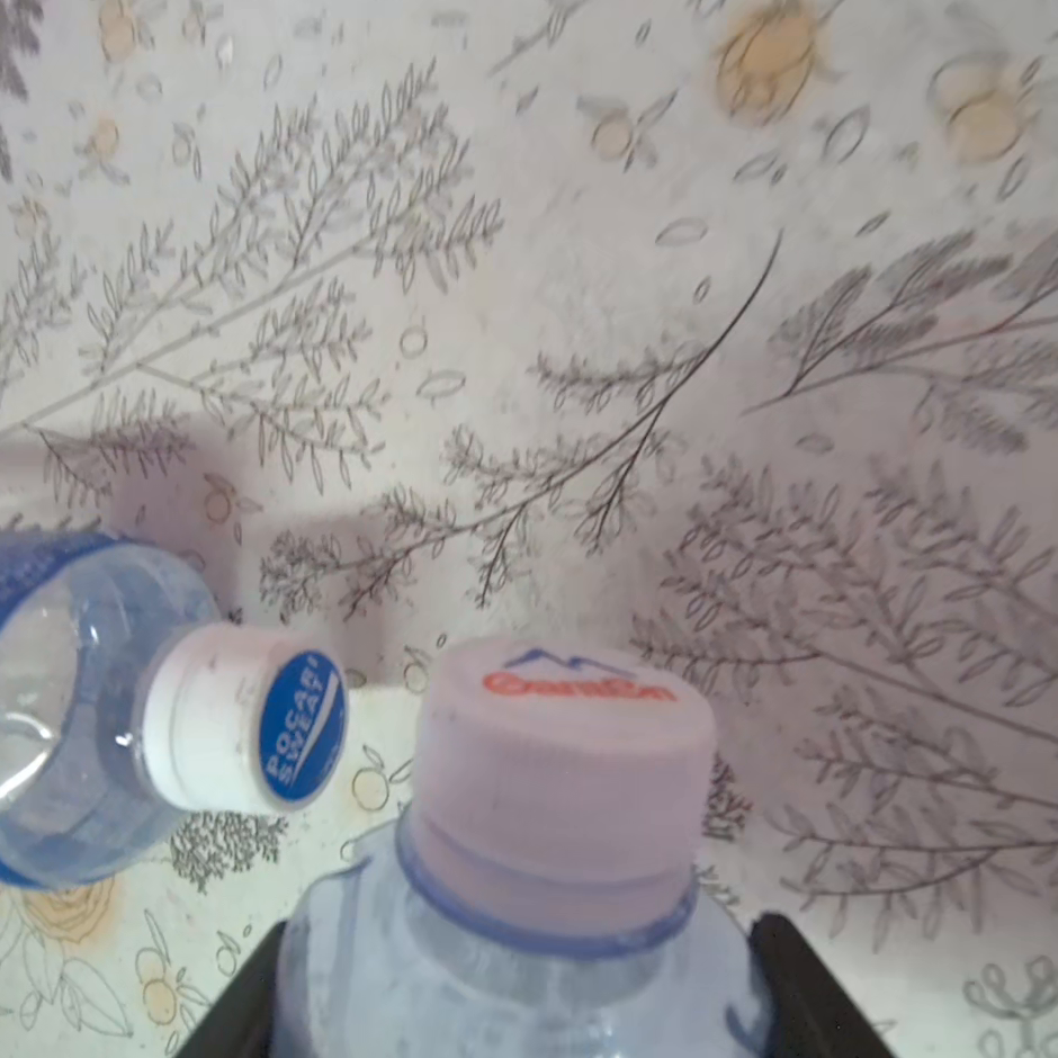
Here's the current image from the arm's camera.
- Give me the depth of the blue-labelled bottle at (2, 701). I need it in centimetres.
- 12.4 cm.
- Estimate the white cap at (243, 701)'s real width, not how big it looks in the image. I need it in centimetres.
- 3.4 cm.
